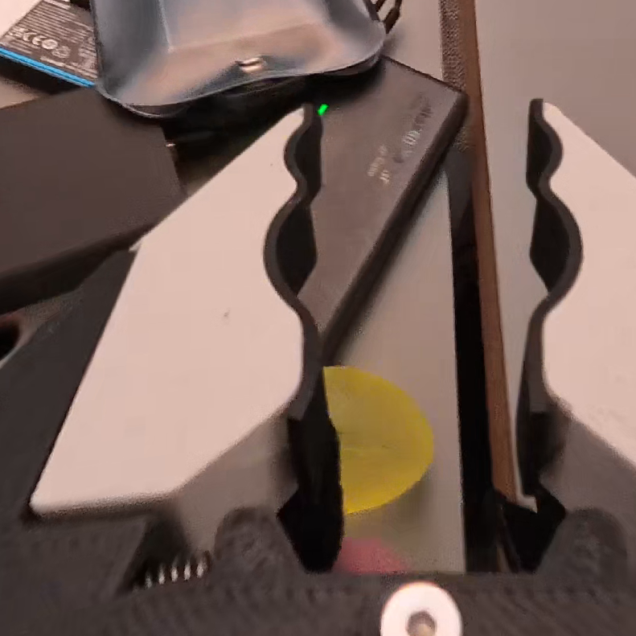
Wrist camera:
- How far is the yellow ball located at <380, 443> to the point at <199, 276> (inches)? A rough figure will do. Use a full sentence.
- The distance separating the yellow ball located at <380, 443> and the point at <199, 276> is roughly 5 in.
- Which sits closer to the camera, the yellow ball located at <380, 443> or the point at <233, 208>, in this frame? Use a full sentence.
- Between the point at <233, 208> and the yellow ball located at <380, 443>, the nearer to the camera turns out to be the point at <233, 208>.
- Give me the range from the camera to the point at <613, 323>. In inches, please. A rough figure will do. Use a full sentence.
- In this image, the depth of the point at <613, 323> is roughly 3 in.
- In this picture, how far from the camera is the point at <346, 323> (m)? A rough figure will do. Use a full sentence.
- Along the camera's viewing axis, the point at <346, 323> is 0.23 m out.
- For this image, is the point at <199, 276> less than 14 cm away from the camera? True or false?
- true
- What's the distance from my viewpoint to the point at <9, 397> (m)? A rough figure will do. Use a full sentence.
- The camera is separated from the point at <9, 397> by 0.08 m.
